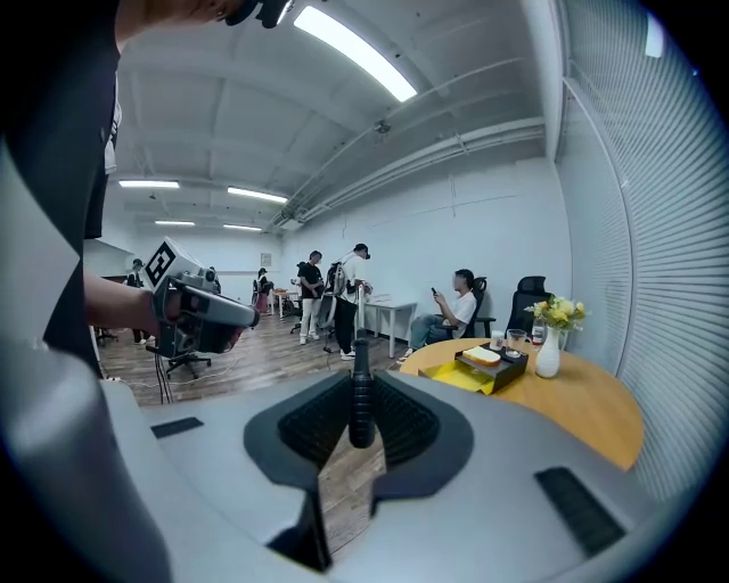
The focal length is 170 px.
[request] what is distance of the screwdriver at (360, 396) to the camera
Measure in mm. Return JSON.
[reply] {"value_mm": 99}
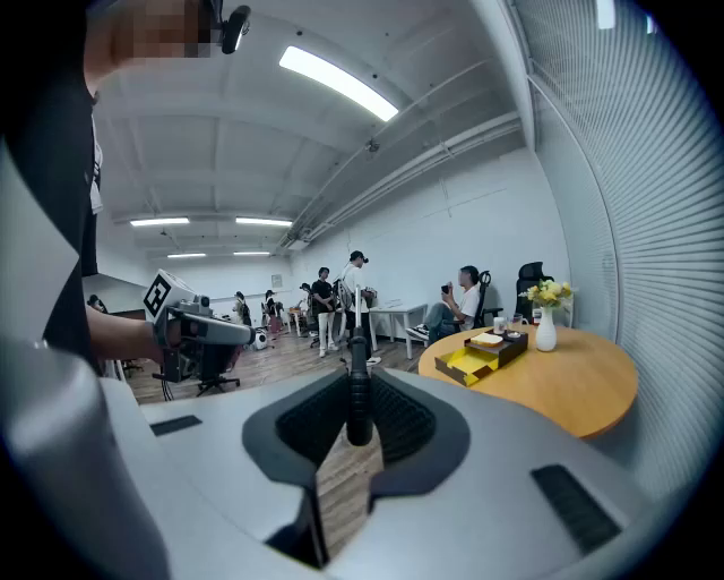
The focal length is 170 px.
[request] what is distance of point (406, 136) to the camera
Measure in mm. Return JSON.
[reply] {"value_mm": 2108}
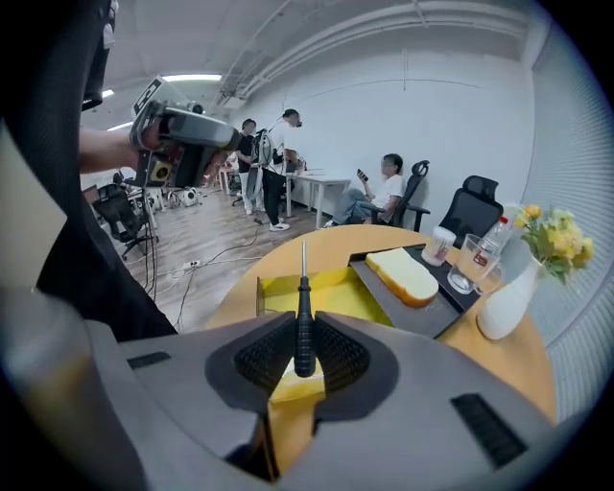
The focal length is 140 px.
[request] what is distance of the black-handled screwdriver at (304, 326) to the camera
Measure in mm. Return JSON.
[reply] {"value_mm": 103}
